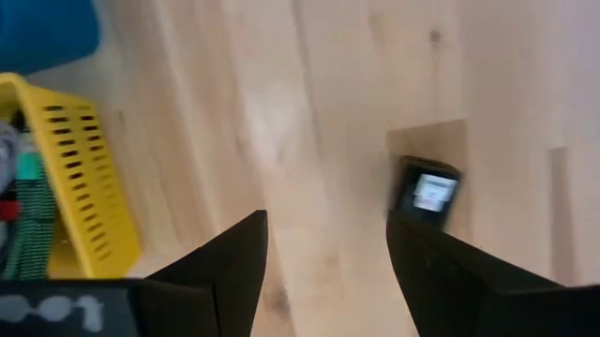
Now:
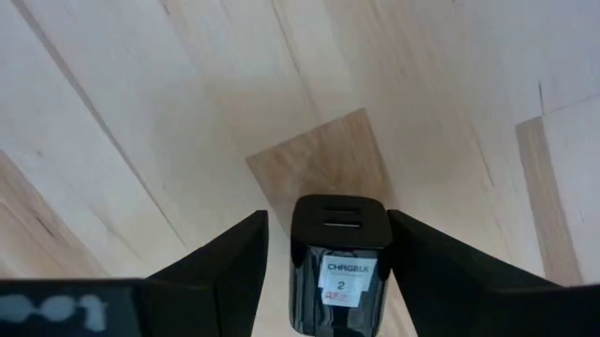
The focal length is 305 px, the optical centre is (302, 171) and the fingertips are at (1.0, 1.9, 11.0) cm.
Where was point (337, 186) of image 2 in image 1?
[437, 158]
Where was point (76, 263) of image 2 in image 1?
[243, 173]
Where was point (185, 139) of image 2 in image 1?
[355, 112]
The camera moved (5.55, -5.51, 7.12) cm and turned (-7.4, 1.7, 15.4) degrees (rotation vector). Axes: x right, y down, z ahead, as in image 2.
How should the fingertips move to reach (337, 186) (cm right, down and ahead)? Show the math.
In image 1: (437, 158)
Lens distortion: small
With the camera's turn undone = (437, 158) rotated by (7.4, -1.7, -15.4) degrees = (416, 84)
Shift in y = 84 - 186 = -102 px
Pixels from centre = 84 - 171 = -87 px
Depth = (focal length * move down - pixels from centre * move ahead) / shift = (305 * (-5.51) - (-87) * 7.12) / (-102) = (-1680.55 - (-619.44)) / (-102) = -1061.11 / (-102) = 10.4 cm
Right of the camera = (x - centre x) * depth / focal length = (337 - 302) * 10.4 / 305 = 1.2 cm
Down from the camera = (y - centre y) * depth / focal length = (186 - 171) * 10.4 / 305 = 0.5 cm
Offset = (right, down, depth) - fingertips = (1.2, 0.5, 10.4) - (1.0, 1.9, 11.0) = (0.2, -1.4, -0.6) cm
Between the fingers? maybe
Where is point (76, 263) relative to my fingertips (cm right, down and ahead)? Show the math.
In image 1: (243, 173)
Lens distortion: small
With the camera's turn undone = (243, 173) rotated by (7.4, -1.7, -15.4) degrees = (231, 151)
Shift in x = 231 - 76 = 155 px
Pixels from centre = 231 - 302 = -71 px
Depth = (focal length * move right - pixels from centre * move ahead) / shift = (305 * 5.55 - (-71) * 7.12) / 155 = (1692.75 - (-505.52)) / 155 = 2198.27 / 155 = 14.2 cm
Right of the camera: about -10.7 cm
Down from the camera: about 4.4 cm
Offset = (right, down, depth) - fingertips = (-10.7, 4.4, 14.2) - (1.0, 1.9, 11.0) = (-11.7, 2.5, 3.2) cm
Between the fingers? no
